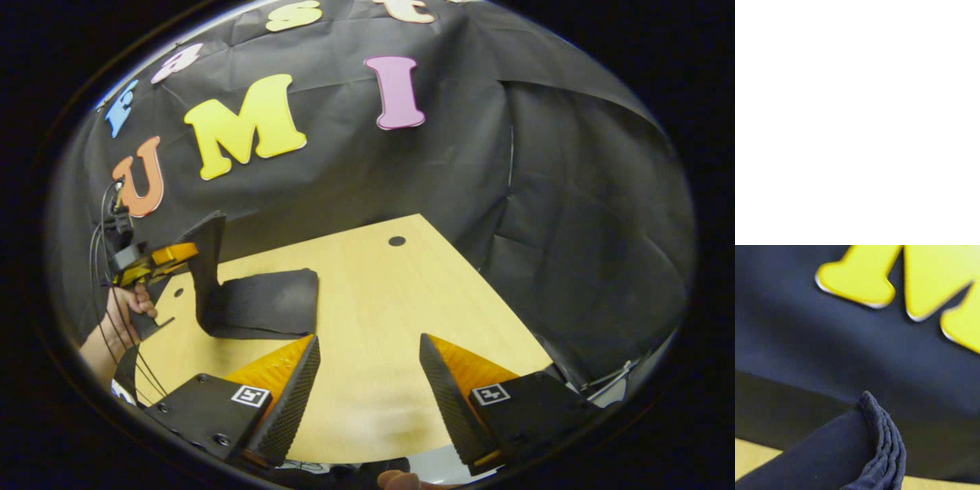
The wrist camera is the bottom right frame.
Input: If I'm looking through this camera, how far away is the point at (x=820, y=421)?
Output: 42.2 cm.
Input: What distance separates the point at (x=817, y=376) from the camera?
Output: 38.4 cm.
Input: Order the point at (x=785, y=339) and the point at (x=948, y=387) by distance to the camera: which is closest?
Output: The point at (x=785, y=339).
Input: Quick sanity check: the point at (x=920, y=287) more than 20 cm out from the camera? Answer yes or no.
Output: Yes.
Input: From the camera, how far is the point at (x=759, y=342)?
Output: 35.3 cm.
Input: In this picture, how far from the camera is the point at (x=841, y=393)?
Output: 40.0 cm.
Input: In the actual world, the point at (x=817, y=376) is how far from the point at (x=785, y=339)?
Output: 8.0 cm.
